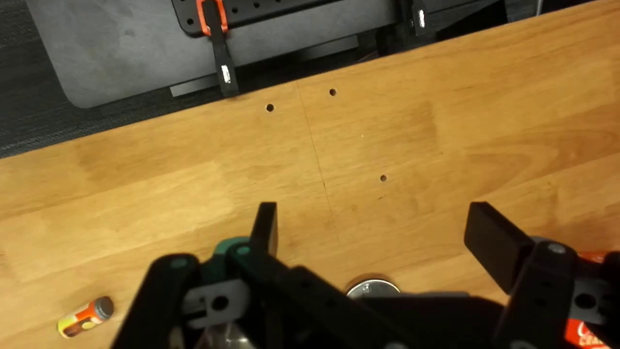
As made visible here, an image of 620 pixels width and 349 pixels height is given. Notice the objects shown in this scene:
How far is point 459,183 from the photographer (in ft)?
1.62

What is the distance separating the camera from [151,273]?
101mm

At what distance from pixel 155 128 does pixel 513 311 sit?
1.395 ft

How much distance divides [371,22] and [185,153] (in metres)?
0.28

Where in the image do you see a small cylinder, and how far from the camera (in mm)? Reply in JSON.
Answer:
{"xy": [86, 317], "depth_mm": 421}

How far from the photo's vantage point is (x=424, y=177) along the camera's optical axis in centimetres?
48.5

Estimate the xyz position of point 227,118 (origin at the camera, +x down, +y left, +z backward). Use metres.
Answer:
(-0.071, 0.102, -0.436)

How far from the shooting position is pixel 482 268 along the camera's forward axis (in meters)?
0.52

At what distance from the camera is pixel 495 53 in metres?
0.48

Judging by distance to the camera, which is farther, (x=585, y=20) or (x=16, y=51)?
(x=16, y=51)

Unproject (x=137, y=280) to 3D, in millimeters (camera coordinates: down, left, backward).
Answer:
(132, 218, -449)

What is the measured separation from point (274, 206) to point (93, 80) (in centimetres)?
37.3

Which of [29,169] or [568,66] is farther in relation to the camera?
[568,66]

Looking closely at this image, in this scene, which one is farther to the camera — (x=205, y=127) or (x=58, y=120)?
(x=58, y=120)

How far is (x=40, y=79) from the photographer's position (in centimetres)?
105.6

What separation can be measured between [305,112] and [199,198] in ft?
0.56

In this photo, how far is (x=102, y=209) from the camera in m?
0.43

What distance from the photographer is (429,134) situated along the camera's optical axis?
47.9cm
